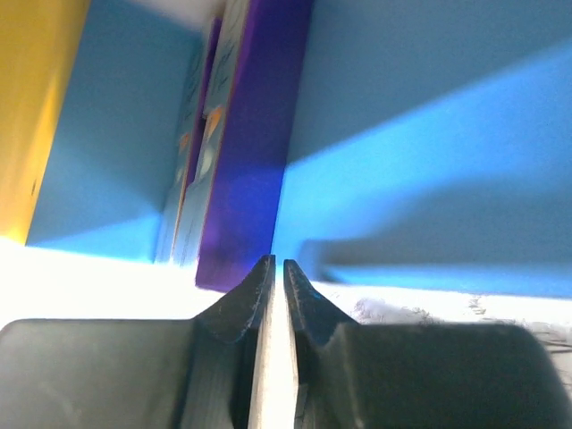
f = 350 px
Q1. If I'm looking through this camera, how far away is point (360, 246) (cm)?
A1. 12.4 centimetres.

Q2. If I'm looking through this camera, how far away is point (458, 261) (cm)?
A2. 9.5 centimetres.

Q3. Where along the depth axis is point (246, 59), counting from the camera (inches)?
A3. 6.4 inches.

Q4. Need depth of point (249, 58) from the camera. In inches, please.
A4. 6.4 inches.

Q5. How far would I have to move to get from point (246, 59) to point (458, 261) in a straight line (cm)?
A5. 12.6 centimetres.

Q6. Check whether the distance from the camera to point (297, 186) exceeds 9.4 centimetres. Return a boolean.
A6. True

